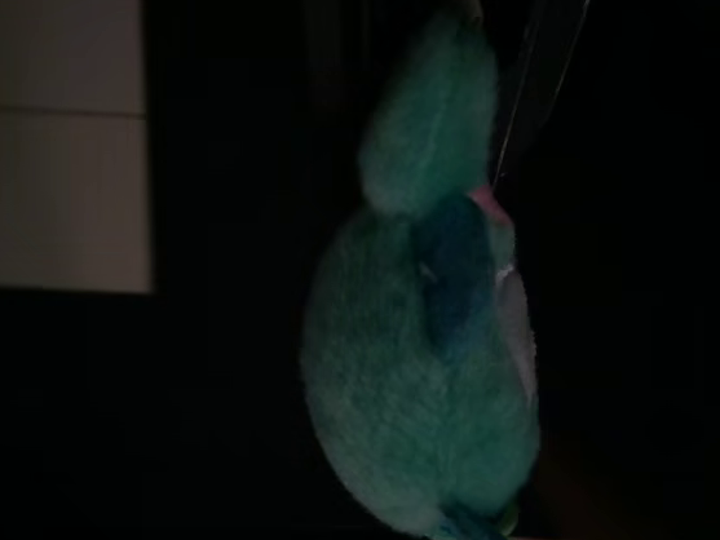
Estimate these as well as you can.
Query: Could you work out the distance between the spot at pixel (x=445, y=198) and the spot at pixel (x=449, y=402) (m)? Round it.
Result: Roughly 0.03 m.
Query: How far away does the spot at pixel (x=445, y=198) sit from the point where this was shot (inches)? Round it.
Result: Roughly 3 in.
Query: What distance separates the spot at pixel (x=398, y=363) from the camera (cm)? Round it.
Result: Roughly 7 cm.
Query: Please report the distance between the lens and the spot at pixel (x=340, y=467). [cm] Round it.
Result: Roughly 8 cm.
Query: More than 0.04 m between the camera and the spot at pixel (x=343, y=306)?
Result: Yes.
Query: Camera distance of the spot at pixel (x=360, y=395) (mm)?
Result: Roughly 77 mm.
